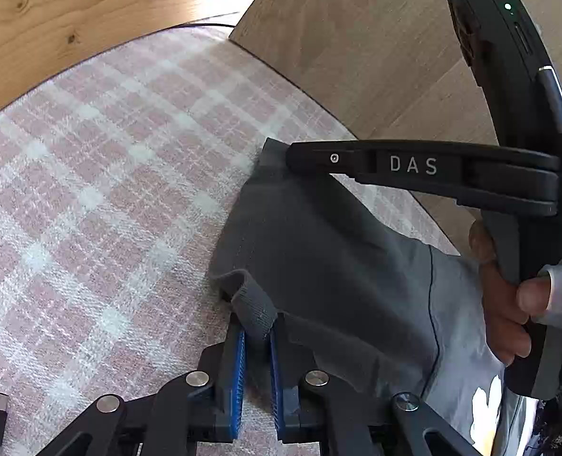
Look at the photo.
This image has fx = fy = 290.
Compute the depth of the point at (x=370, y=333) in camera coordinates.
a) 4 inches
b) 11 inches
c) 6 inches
c)
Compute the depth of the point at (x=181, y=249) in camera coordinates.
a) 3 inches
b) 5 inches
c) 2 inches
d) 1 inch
b)
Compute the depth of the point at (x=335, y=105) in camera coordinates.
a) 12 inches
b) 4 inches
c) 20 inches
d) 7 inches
a)
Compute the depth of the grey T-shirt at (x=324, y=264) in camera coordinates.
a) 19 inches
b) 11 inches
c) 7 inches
c)
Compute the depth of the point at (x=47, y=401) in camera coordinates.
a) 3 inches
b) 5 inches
a)
